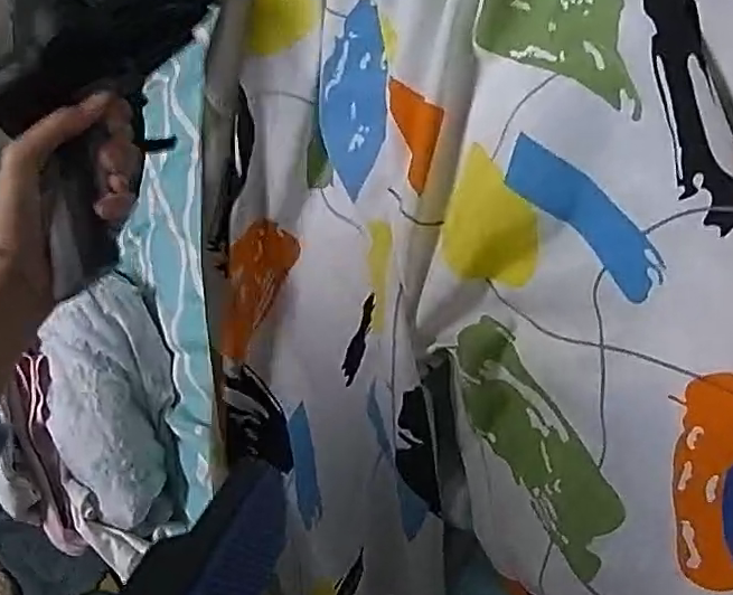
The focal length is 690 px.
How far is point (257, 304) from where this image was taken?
17.01 inches

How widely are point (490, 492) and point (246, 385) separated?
0.198 metres

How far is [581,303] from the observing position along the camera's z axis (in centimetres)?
26.3

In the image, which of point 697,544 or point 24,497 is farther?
point 24,497

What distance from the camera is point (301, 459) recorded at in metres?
0.409

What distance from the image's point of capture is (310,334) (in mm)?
398

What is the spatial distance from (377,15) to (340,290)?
14.9cm

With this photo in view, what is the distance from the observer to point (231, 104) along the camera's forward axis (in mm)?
428

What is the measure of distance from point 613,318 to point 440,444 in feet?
0.367

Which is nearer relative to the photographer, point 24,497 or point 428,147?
point 428,147

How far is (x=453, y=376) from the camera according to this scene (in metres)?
0.318

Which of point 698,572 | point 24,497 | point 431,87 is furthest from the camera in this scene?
point 24,497

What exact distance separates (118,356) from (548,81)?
459 mm

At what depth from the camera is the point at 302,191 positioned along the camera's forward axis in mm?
397

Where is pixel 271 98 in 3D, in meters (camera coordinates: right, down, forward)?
(-0.062, -0.121, 0.410)

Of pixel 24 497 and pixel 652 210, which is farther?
pixel 24 497

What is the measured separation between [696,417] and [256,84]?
32.5 centimetres

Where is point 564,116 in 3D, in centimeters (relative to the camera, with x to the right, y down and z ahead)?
(7.6, -7.1, 25.1)

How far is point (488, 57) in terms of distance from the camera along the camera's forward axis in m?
0.286

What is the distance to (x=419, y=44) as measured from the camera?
30.6 cm

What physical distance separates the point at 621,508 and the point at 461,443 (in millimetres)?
88

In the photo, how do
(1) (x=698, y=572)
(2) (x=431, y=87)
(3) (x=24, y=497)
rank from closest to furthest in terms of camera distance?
(1) (x=698, y=572), (2) (x=431, y=87), (3) (x=24, y=497)

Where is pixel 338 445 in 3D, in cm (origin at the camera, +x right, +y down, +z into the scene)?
(-1.7, 8.2, 37.6)
